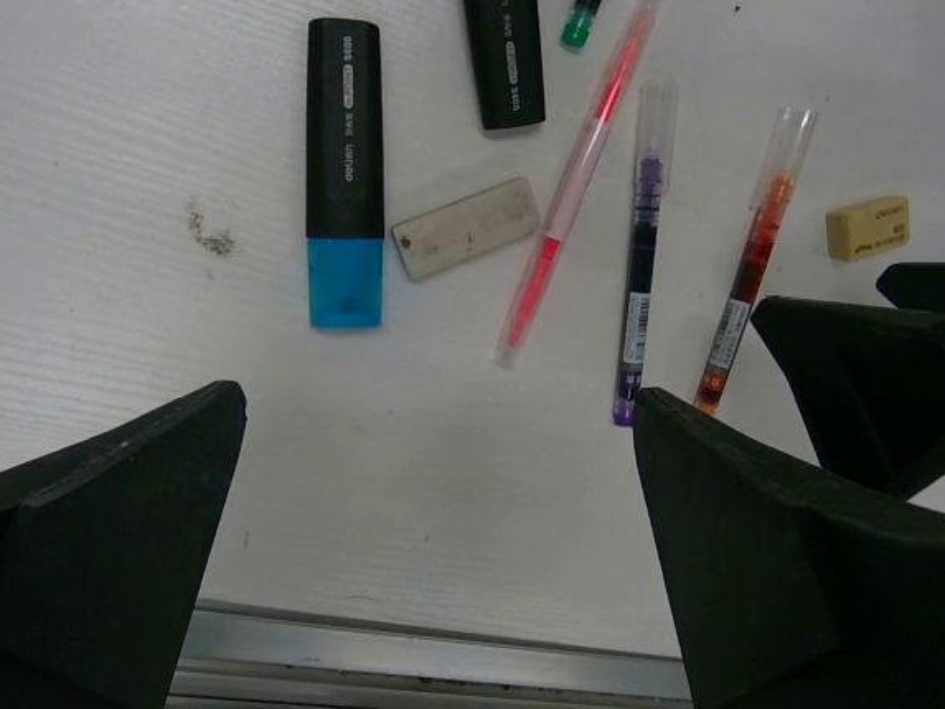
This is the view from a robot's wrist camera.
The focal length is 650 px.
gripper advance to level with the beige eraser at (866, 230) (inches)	5
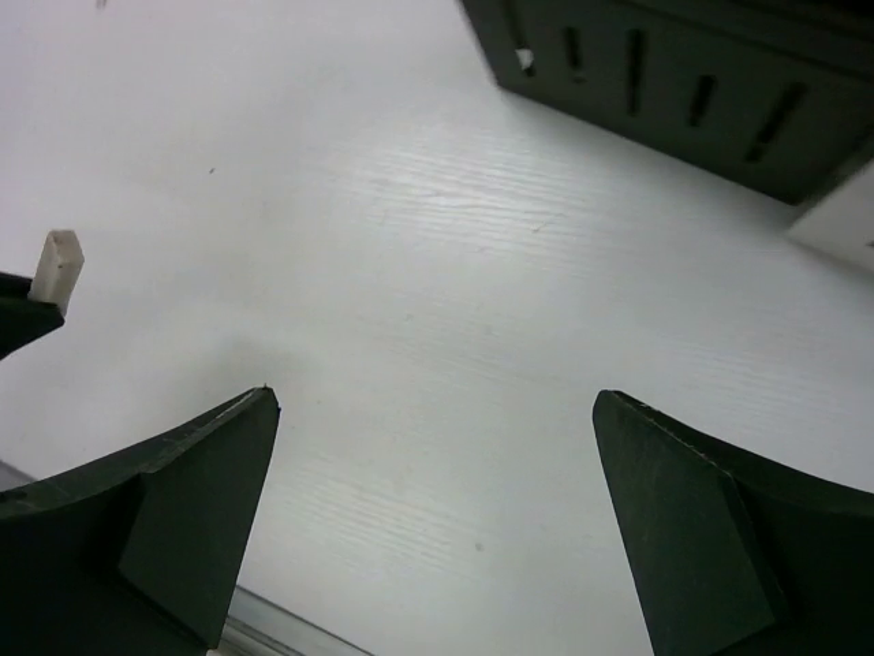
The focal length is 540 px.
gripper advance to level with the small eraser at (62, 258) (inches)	4
